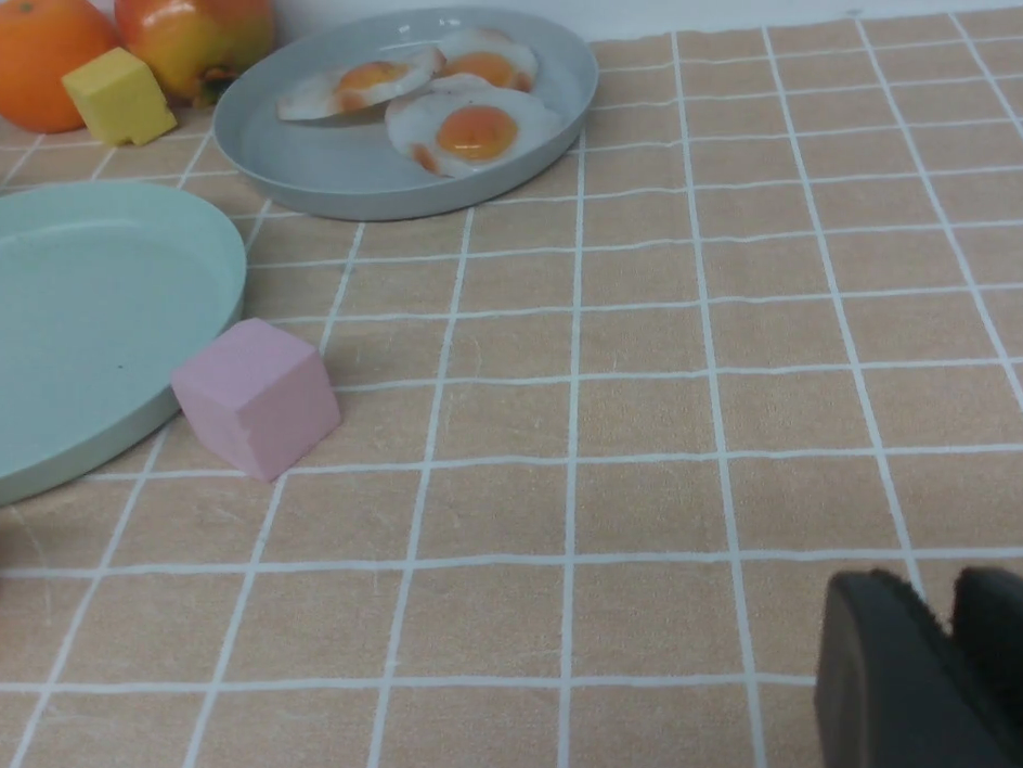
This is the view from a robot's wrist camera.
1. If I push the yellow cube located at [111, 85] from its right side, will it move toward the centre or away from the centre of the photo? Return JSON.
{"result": "away from the centre"}
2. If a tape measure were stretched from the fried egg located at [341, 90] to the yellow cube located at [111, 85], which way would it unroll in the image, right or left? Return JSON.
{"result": "left"}
